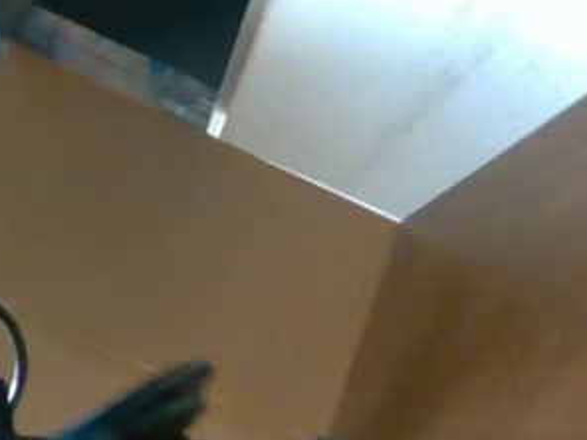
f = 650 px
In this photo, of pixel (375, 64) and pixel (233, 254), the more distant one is pixel (233, 254).
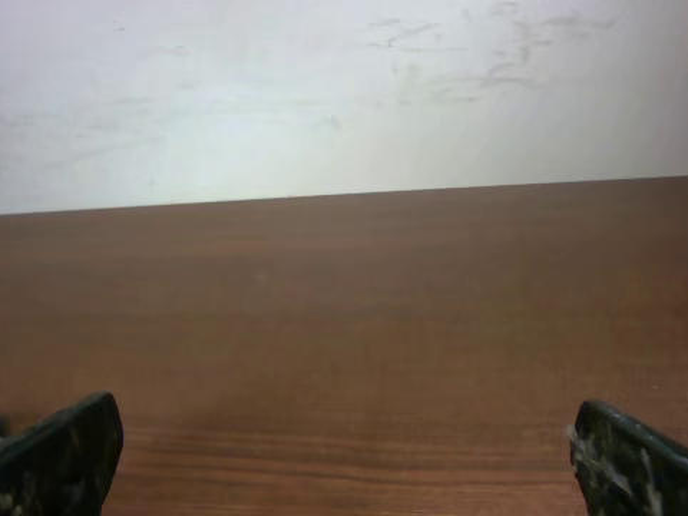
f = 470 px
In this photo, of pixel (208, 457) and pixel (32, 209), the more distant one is pixel (32, 209).
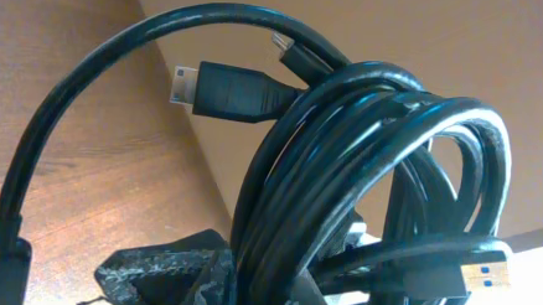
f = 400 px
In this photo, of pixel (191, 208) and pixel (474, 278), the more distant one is pixel (191, 208).
